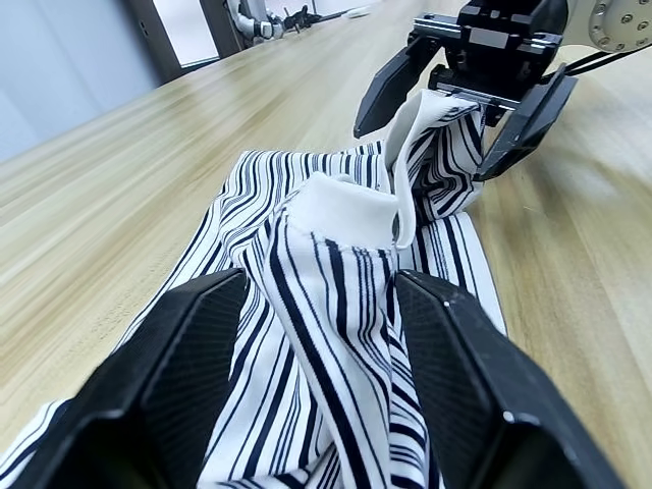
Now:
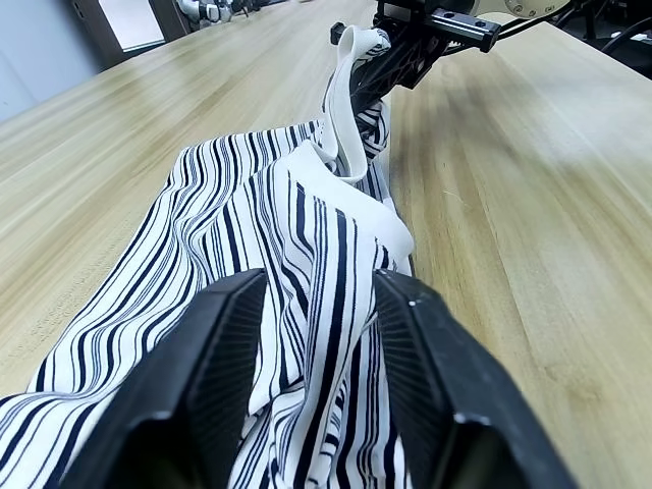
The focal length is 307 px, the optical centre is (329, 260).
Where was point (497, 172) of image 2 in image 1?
[585, 188]
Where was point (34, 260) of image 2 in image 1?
[96, 258]
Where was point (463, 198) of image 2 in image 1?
[547, 215]
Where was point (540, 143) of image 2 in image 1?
[631, 158]
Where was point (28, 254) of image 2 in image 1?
[91, 252]
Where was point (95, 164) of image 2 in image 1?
[156, 169]
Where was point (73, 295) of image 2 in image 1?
[133, 296]
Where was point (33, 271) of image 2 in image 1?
[95, 269]
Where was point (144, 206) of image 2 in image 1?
[202, 211]
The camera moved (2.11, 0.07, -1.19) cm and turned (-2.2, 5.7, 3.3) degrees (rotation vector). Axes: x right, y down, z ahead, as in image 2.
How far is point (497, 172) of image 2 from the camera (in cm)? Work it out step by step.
In image 1: (585, 188)
Lens distortion: small
With the camera's turn undone = (585, 188) rotated by (2.2, -5.7, -3.3) degrees = (535, 168)
Disparity in x = 535 - 497 = 38 px
Pixels from centre = 535 - 329 = 206 px
Depth = (focal length * move right - pixels from centre * move ahead) / disparity = (307 * 2.11 - 206 * (-1.19)) / 38 = (647.77 - (-245.14)) / 38 = 892.91 / 38 = 23.5 cm
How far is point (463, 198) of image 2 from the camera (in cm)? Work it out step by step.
In image 1: (547, 215)
Lens distortion: small
With the camera's turn undone = (547, 215) rotated by (2.2, -5.7, -3.3) degrees = (502, 195)
Disparity in x = 502 - 463 = 39 px
Pixels from centre = 502 - 329 = 173 px
Depth = (focal length * move right - pixels from centre * move ahead) / disparity = (307 * 2.11 - 173 * (-1.19)) / 39 = (647.77 - (-205.87)) / 39 = 853.64 / 39 = 21.9 cm
